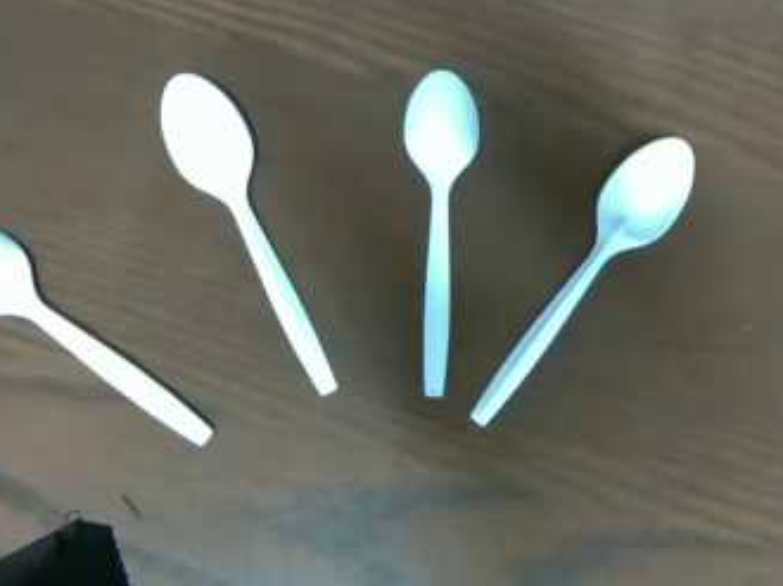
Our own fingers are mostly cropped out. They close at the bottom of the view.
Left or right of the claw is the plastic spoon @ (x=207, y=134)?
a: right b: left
b
